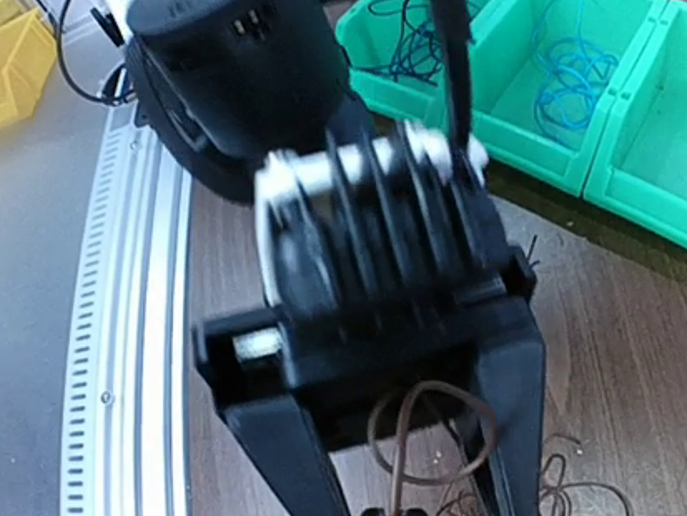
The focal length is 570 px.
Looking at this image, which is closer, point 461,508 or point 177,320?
point 461,508

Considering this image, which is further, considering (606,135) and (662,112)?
(662,112)

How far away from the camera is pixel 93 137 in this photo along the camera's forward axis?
609 millimetres

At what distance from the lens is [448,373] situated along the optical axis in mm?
160

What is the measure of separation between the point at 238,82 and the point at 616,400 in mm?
302

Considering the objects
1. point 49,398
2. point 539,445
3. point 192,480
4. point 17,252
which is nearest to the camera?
point 539,445

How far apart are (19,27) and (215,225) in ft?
1.716

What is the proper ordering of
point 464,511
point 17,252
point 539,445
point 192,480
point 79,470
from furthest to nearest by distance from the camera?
point 17,252
point 79,470
point 192,480
point 464,511
point 539,445

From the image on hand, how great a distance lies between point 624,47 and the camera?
420 millimetres

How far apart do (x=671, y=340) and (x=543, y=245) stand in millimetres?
115

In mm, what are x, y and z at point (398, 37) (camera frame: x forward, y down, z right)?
(495, -204, 49)

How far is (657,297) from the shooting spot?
34.5cm

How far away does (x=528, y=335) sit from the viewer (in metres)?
0.152

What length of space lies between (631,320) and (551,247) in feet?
0.260

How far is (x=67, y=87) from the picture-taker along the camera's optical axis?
0.689 m

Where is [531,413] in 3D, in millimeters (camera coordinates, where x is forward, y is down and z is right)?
(143, 43, 50)

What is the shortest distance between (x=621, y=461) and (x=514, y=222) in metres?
0.189

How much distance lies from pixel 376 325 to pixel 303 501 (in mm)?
52

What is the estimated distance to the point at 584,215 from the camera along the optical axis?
0.391 metres

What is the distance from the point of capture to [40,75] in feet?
2.295

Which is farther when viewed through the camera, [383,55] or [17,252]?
[17,252]

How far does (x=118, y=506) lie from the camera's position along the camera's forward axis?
0.393 metres

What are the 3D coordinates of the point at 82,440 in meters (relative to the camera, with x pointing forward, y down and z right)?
(0.429, 0.155, -0.222)
